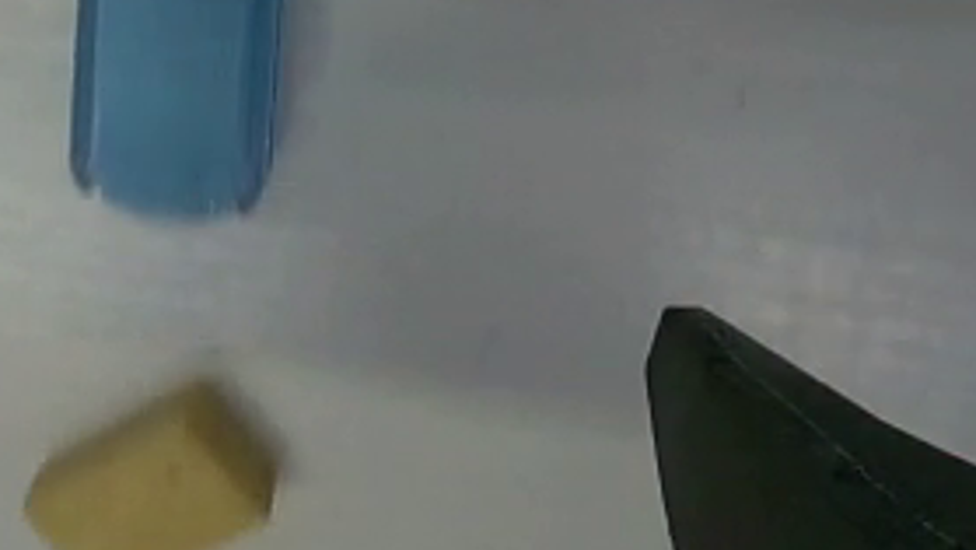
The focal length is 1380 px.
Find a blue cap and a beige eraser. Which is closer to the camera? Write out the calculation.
Blue cap: at (176, 99), depth ≈ 18.4 cm
Beige eraser: at (166, 485), depth ≈ 21.0 cm
Compare the depths: 18.4 < 21.0
Answer: blue cap
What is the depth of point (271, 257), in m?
0.203
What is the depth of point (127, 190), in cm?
18.9
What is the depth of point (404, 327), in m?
0.206
